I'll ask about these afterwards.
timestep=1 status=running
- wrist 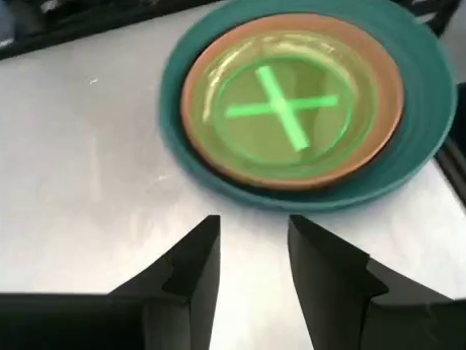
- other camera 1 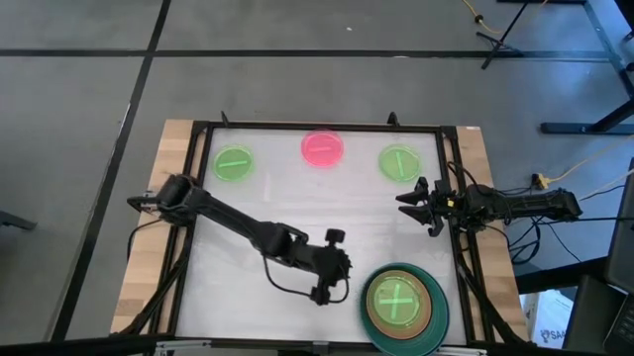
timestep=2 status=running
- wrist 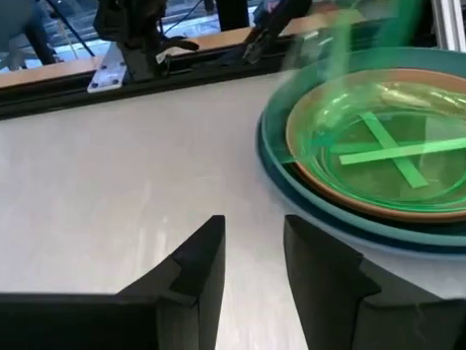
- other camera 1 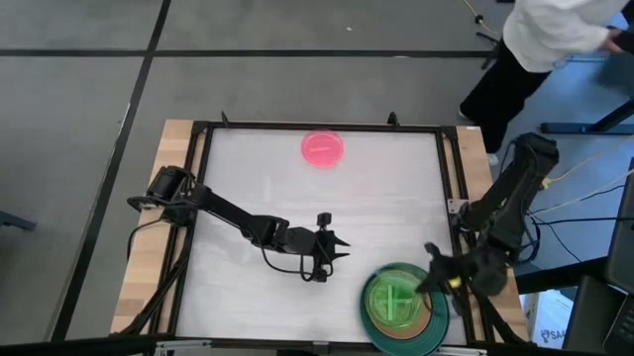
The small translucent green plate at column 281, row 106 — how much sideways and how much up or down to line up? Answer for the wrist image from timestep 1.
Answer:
Correction is 1.6in to the right and 0.4in up.
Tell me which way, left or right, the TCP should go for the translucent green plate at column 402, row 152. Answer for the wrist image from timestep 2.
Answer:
Going by the photo, right.
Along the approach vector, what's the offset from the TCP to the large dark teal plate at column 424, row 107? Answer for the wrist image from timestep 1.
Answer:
Estimated 6.5in.
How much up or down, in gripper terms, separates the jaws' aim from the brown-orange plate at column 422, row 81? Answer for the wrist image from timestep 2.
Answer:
Around 1.2in up, I think.
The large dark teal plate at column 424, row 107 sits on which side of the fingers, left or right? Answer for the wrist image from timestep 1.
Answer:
I'm going with right.
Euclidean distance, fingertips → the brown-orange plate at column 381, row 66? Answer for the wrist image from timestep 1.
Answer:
It measures 9.3in.
